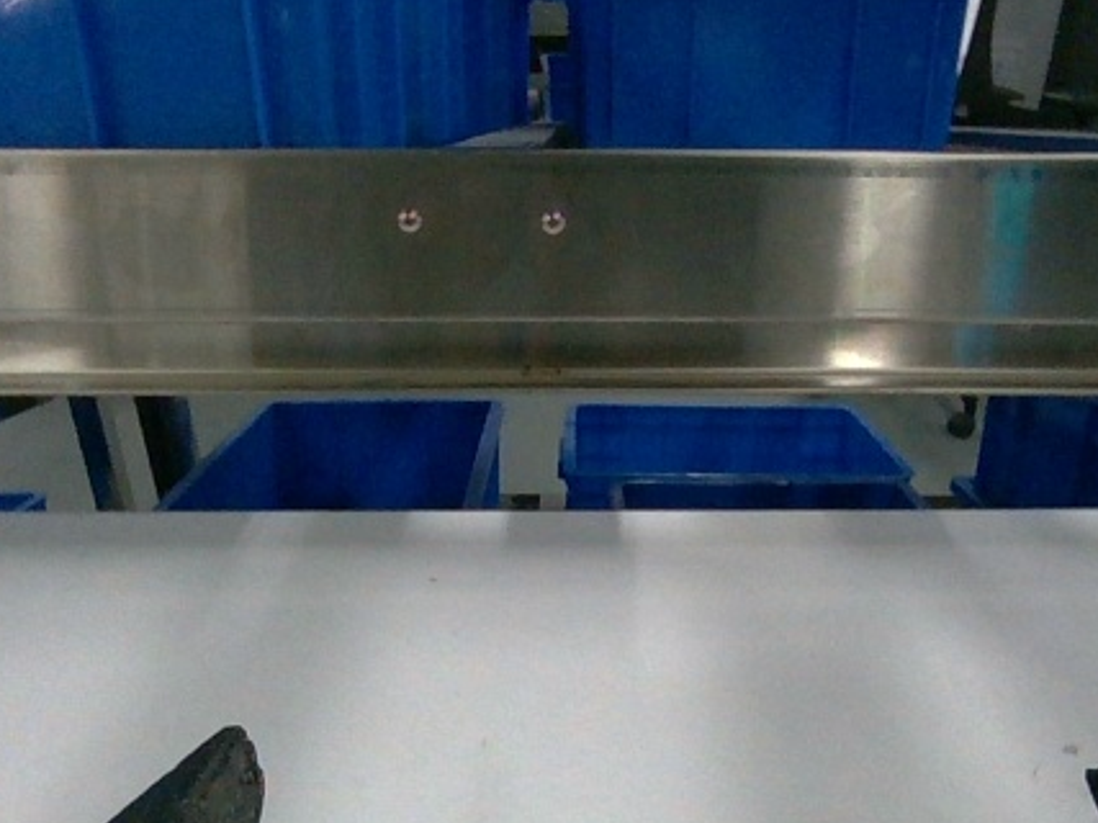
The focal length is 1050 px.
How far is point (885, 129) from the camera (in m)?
0.885
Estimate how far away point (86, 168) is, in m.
0.399
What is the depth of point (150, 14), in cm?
38.9
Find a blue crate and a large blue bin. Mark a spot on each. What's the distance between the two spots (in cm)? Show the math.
Blue crate: pixel (801, 42), depth ≈ 85.3 cm
Large blue bin: pixel (1053, 453), depth ≈ 93.4 cm
Gap in the image plane ≈ 40.9 cm
Depth gap = 93.4 - 85.3 = 8.1 cm
Distance = sqrt(gap in the image plane^2 + depth gap^2) = sqrt(40.9^2 + 8.1^2) = 41.7 cm
